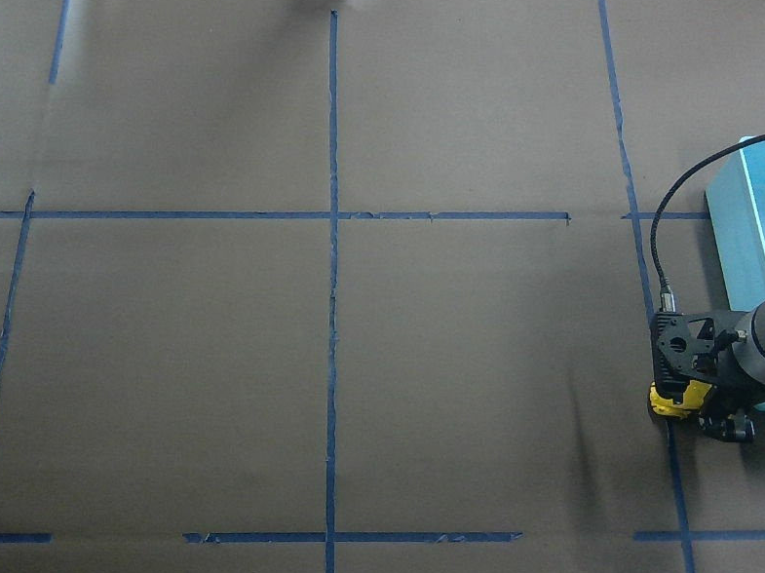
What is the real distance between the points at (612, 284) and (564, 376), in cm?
14.0
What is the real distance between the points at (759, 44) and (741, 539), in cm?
70.4
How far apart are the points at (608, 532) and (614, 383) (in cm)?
17.2
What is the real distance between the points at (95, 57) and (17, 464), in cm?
56.7
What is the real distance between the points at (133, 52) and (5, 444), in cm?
56.7
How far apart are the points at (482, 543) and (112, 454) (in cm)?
43.3
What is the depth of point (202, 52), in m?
0.986
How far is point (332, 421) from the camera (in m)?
0.801
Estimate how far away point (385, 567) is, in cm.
74.5
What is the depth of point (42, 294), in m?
0.855
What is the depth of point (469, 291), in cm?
86.2
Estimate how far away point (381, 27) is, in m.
1.013
